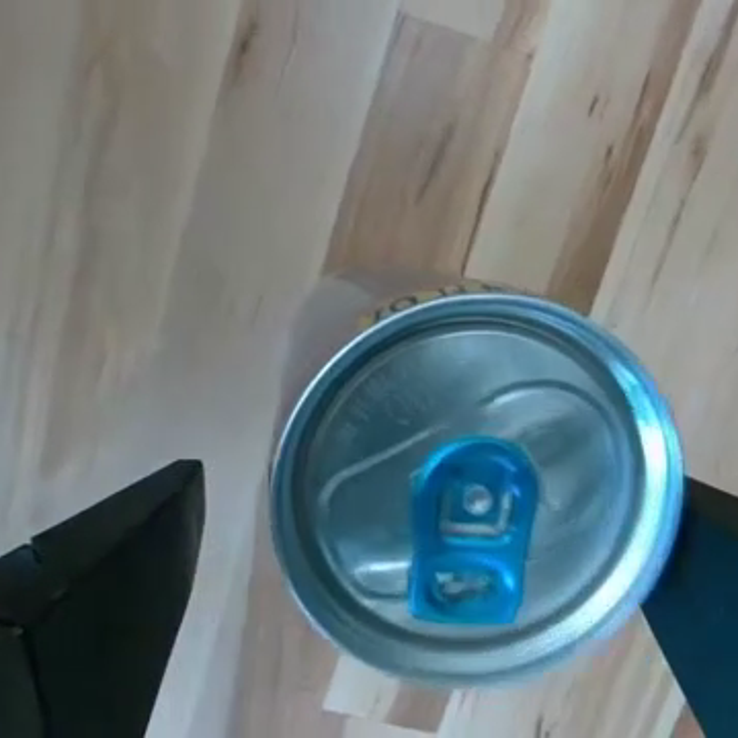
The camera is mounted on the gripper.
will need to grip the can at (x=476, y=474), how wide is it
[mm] 49 millimetres
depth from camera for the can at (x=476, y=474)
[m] 0.078 metres
